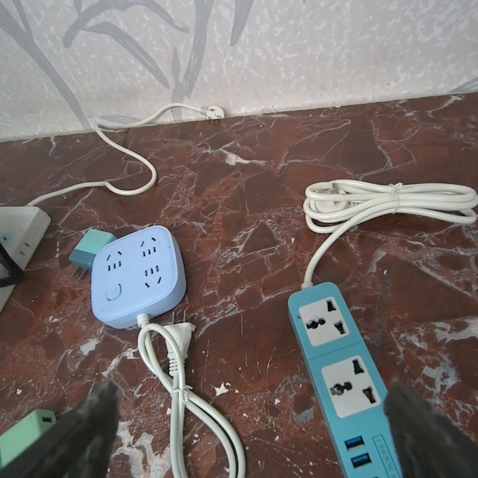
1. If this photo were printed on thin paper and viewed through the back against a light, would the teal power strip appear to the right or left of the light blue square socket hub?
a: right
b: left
b: left
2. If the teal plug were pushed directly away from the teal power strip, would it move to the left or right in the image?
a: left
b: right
a: left
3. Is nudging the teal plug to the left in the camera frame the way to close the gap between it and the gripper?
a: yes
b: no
b: no
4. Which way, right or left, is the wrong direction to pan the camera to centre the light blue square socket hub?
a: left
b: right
b: right
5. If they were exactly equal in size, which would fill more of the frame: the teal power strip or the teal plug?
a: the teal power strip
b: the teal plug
a: the teal power strip
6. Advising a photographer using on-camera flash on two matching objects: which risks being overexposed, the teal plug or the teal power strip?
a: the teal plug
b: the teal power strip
b: the teal power strip
